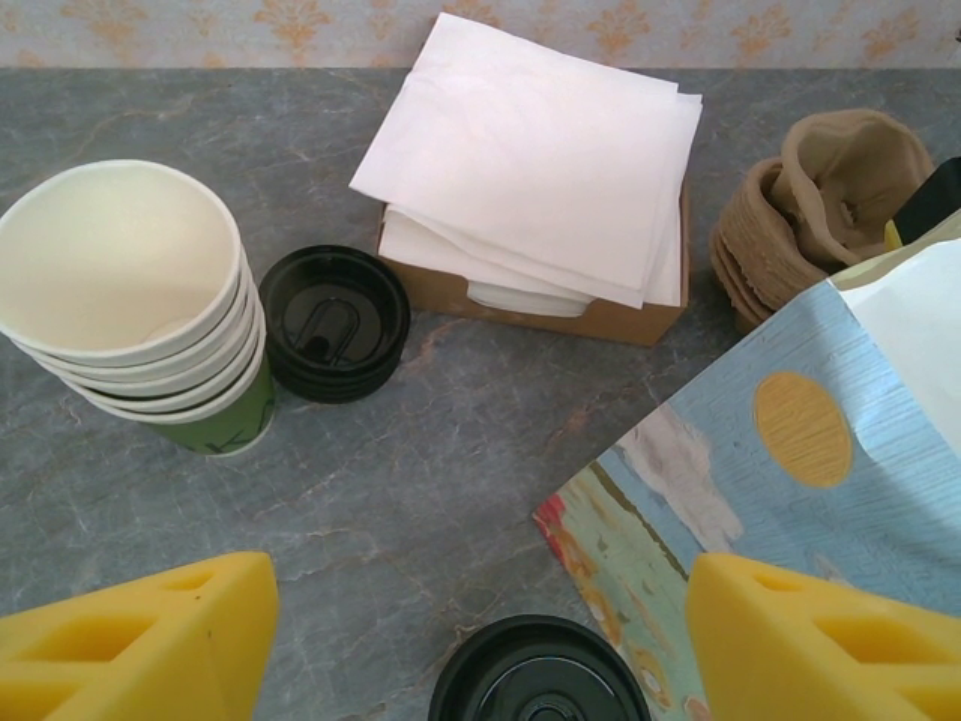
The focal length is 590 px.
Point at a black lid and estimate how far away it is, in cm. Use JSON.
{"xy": [526, 667], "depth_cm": 22.3}
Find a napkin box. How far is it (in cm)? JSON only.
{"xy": [436, 292], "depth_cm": 39.5}
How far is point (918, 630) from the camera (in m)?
0.067
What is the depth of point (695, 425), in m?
0.186
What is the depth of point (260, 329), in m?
0.274
